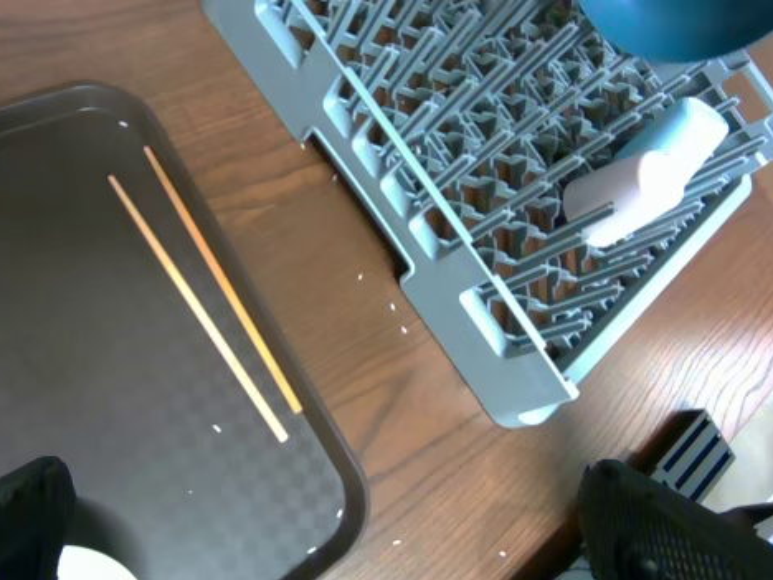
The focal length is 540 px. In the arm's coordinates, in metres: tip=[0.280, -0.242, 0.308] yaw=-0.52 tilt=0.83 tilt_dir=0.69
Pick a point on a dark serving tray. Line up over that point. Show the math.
Dark serving tray: at (50, 357)
Spot straight below the gripper: (165, 472)
Error right in the image: about -0.083 m
Error up in the image: about 0.073 m
Image right, in the arm's axes = (cos(yaw), sin(yaw)) = (cos(-0.52), sin(-0.52)) = (0.868, -0.497)
Image up, in the arm's axes = (-sin(yaw), cos(yaw)) = (0.497, 0.868)
Move = error right * image right + error up * image up = -0.083 * (0.868, -0.497) + 0.073 * (0.497, 0.868) = (-0.036, 0.105) m
Goal = tip + move = (0.280, -0.242) + (-0.036, 0.105) = (0.244, -0.137) m
Distance to move = sqrt((-0.036)^2 + 0.105^2) = 0.111 m
Already lined up (within 0.02 m)? 0.111 >= 0.02, so no
